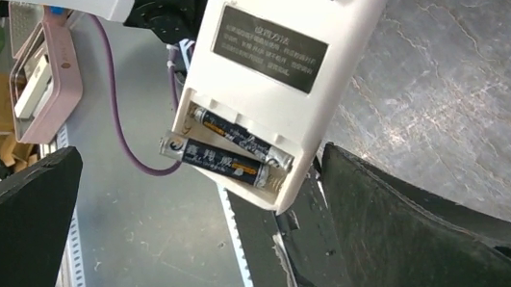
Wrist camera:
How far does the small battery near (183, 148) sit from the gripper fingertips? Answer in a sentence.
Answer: The distance separating the small battery near (183, 148) from the fingertips is 11 millimeters.
